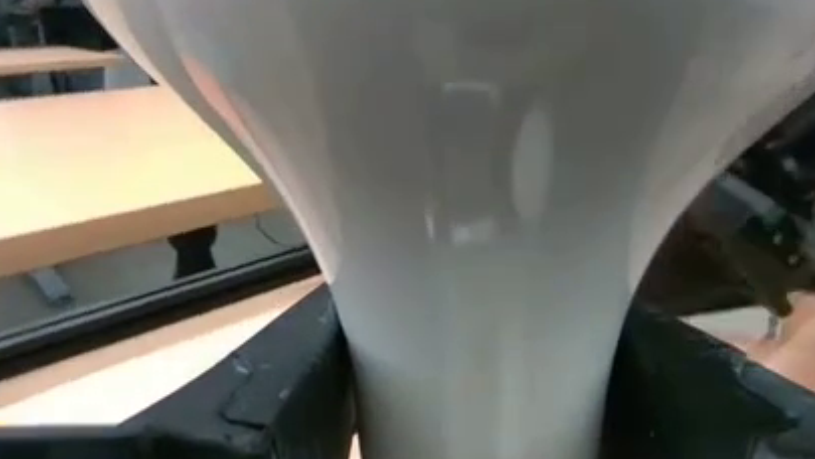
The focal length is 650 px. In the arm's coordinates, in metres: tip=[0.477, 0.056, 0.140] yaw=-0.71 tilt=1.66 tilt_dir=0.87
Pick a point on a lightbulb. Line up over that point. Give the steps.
Lightbulb: pixel (514, 127)
Spot straight below the gripper: below the image
Offset right in the image ≈ -0.001 m
Offset up in the image ≈ -0.048 m, after correcting for the viewing angle (in raw pixels, the point is above the landing spot)
Image right, in the arm's axes = (cos(yaw), sin(yaw)) = (cos(-0.71), sin(-0.71)) = (0.758, -0.652)
Image up, in the arm's axes = (-sin(yaw), cos(yaw)) = (0.652, 0.758)
Move = offset right * image right + offset up * image up = -0.001 * (0.758, -0.652) + (-0.048) * (0.652, 0.758) = (-0.032, -0.036) m
Target = tip + move = (0.477, 0.056) + (-0.032, -0.036) = (0.445, 0.020) m
Length of the move = sqrt((-0.032)^2 + (-0.036)^2) = 0.048 m
Lined up already (within 0.02 m)? 0.048 >= 0.02, so no
